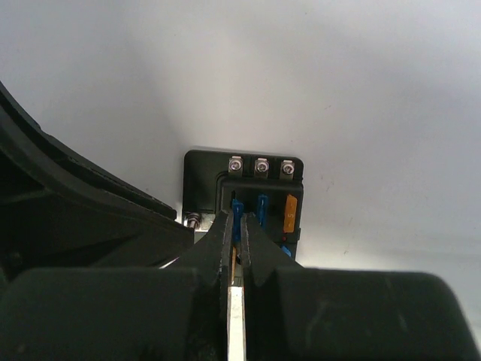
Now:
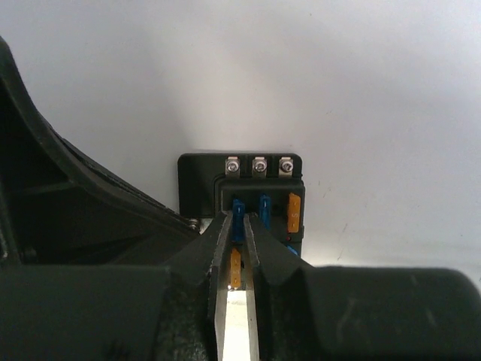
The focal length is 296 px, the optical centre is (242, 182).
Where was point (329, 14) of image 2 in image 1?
[325, 13]
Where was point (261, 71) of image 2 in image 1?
[261, 71]
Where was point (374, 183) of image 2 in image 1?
[378, 176]
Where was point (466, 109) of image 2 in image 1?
[470, 99]
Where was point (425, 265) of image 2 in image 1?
[434, 259]
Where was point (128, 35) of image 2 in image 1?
[136, 44]
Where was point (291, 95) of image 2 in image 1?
[291, 92]
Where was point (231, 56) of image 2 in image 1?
[232, 58]
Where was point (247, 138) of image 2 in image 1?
[250, 136]
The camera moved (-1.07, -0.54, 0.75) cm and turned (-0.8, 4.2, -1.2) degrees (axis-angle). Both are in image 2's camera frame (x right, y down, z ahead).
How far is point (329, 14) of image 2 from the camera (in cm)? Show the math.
Match in image 1: (325, 13)
Lens distortion: small
Without the rotation = (325, 13) rotated by (0.8, -4.2, 1.2) degrees = (306, 12)
Disparity in x = 306 − 329 = -23 px
Pixels from centre = 306 − 242 = 64 px
Depth = (focal length × move right − pixels from centre × move ahead) / disparity = (296 × (-1.07) − 64 × 0.75) / (-23) = (-316.72 − 48) / (-23) = -364.72 / (-23) = 15.9 cm
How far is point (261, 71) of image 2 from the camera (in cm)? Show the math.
Match in image 1: (261, 71)
Lens distortion: small
Without the rotation = (261, 71) rotated by (0.8, -4.2, 1.2) degrees = (242, 67)
Disparity in x = 242 − 261 = -19 px
Pixels from centre = 242 − 242 = 0 px
Depth = (focal length × move right − pixels from centre × move ahead) / disparity = (296 × (-1.07) − 0 × 0.75) / (-19) = (-316.72 − 0) / (-19) = -316.72 / (-19) = 16.7 cm
